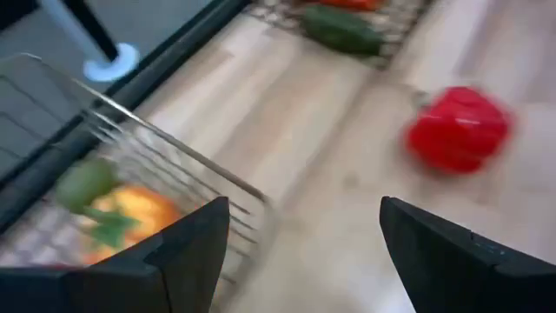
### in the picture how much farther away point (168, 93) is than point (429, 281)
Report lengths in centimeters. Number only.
30.0

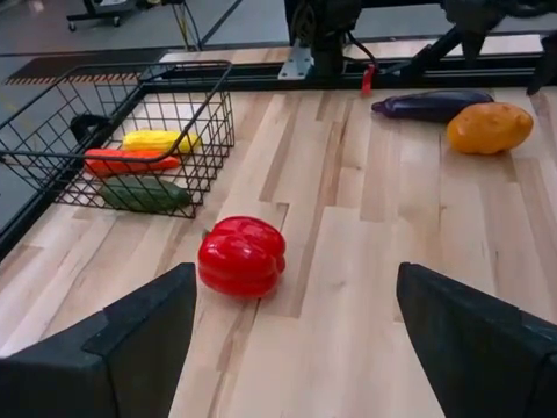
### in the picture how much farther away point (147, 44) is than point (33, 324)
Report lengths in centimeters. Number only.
290.6

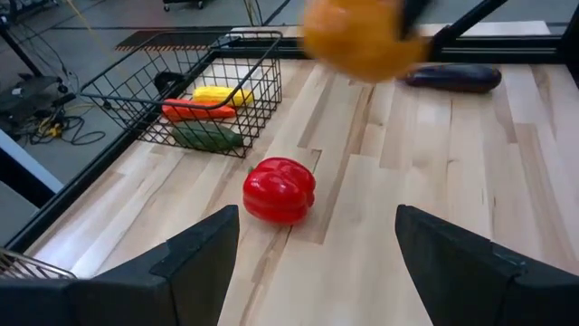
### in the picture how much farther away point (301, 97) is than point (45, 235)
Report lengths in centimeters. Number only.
13.9

